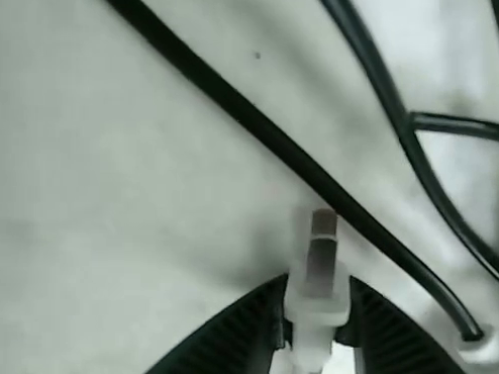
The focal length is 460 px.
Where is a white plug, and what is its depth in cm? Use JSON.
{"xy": [316, 294], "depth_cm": 11.6}
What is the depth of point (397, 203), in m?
0.133
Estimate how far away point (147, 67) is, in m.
0.118
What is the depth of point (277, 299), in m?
0.118
